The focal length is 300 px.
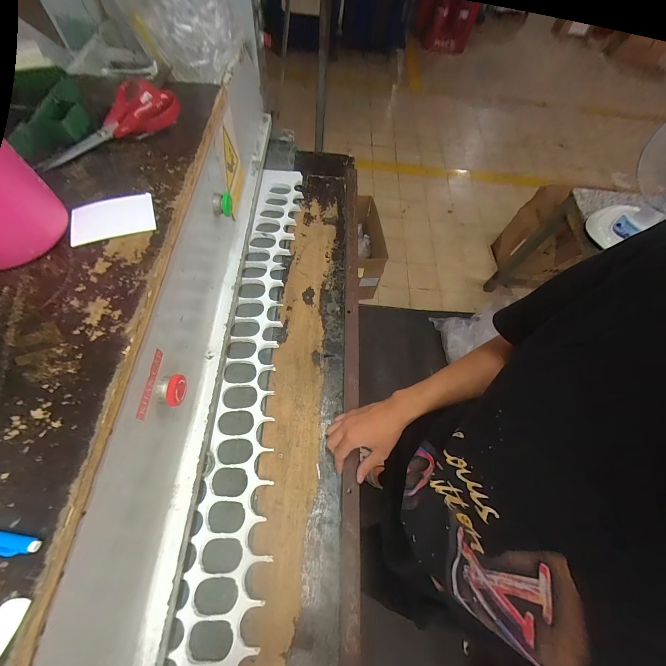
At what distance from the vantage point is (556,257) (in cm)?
165.0

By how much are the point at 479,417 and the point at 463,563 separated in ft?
0.58

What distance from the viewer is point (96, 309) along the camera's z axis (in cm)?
31.2

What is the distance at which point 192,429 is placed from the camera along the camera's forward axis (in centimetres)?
46.5

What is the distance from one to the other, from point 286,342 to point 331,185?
1.548 feet

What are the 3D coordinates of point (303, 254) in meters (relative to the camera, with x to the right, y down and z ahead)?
(-0.071, -0.188, 0.728)

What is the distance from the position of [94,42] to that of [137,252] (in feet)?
1.99

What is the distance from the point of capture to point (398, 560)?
50.6 cm

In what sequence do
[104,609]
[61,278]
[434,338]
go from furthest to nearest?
[434,338] > [104,609] > [61,278]

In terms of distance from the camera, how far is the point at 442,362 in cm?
158.5

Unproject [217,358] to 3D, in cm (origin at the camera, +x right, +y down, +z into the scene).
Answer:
(-20.1, 4.5, 52.5)

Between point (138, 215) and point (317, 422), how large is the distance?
41.9 cm

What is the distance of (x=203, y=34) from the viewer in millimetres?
528

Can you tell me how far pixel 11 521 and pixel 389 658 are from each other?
149.0 centimetres

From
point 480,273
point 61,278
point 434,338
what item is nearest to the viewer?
point 61,278

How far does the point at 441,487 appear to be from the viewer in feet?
1.15

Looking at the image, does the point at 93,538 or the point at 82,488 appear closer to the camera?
the point at 82,488

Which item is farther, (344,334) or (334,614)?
(344,334)

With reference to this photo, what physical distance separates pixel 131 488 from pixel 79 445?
0.842ft

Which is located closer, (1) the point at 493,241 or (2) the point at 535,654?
(2) the point at 535,654

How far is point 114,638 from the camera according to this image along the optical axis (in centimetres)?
39.4

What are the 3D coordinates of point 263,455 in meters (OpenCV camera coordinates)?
(-0.121, 0.213, 0.526)

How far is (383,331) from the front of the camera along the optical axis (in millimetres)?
1658
